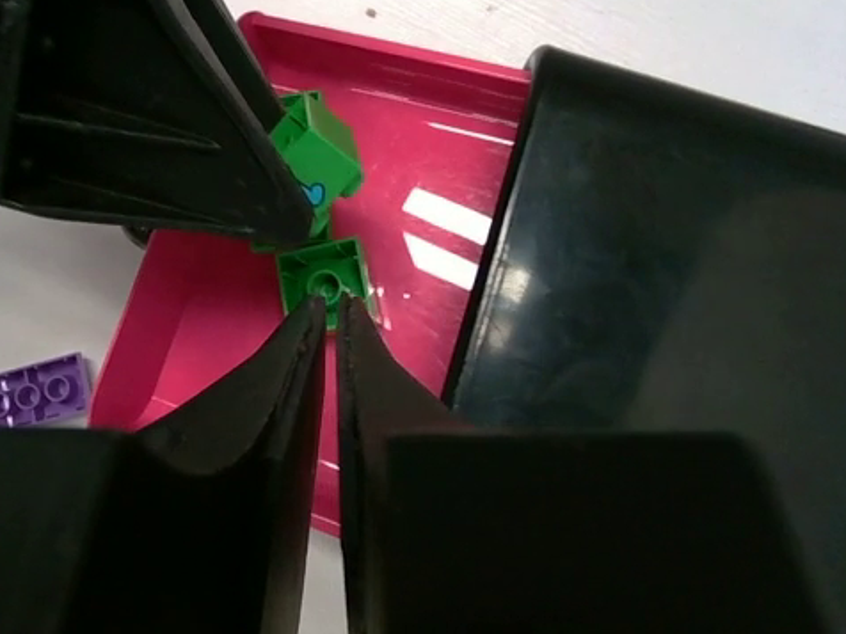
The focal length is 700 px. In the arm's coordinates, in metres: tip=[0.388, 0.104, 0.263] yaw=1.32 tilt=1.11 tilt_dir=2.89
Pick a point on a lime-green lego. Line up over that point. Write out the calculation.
Lime-green lego: pixel (327, 270)
Spot straight below the gripper: (332, 313)
Gap right in the picture ~ -0.006 m
Gap up in the picture ~ 0.026 m
Picture right, in the arm's axes = (cos(yaw), sin(yaw)) = (cos(1.32), sin(1.32)) = (0.248, 0.969)
Picture up, in the arm's axes = (-sin(yaw), cos(yaw)) = (-0.969, 0.248)
Move = gap right * picture right + gap up * picture up = -0.006 * (0.248, 0.969) + 0.026 * (-0.969, 0.248) = (-0.027, 0.001) m
Goal = tip + move = (0.388, 0.104) + (-0.027, 0.001) = (0.361, 0.105) m
Distance to move = sqrt((-0.027)**2 + 0.001**2) = 0.027 m
Lined up before moving (within 0.02 m)? 0.027 >= 0.02, so no
